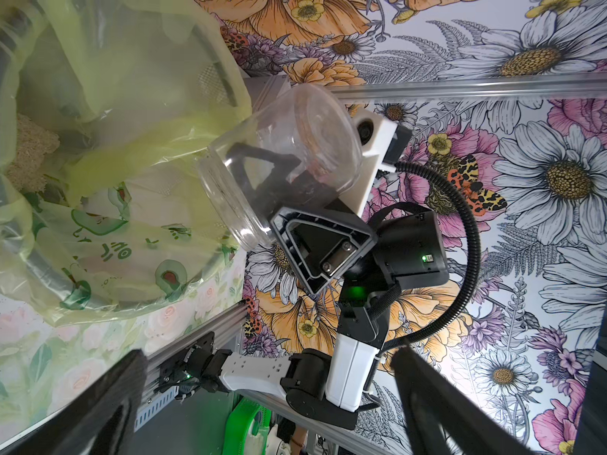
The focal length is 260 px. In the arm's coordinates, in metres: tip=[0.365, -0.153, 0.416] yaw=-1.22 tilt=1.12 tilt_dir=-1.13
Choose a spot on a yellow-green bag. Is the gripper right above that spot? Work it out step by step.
Yellow-green bag: pixel (120, 74)
Going straight down, the gripper lands at: (58, 267)
Error right in the image ≈ 0.104 m
Error up in the image ≈ 0.108 m
Image right, in the arm's axes = (cos(yaw), sin(yaw)) = (cos(-1.22), sin(-1.22)) = (0.344, -0.939)
Image up, in the arm's axes = (-sin(yaw), cos(yaw)) = (0.939, 0.344)
Move = error right · image right + error up · image up = 0.104 · (0.344, -0.939) + 0.108 · (0.939, 0.344) = (0.137, -0.061) m
Target = tip + move = (0.365, -0.153) + (0.137, -0.061) = (0.502, -0.214) m
Length of the move = √(0.137² + (-0.061)²) = 0.150 m
Lined up (within 0.02 m)? 0.150 ≥ 0.02, so no
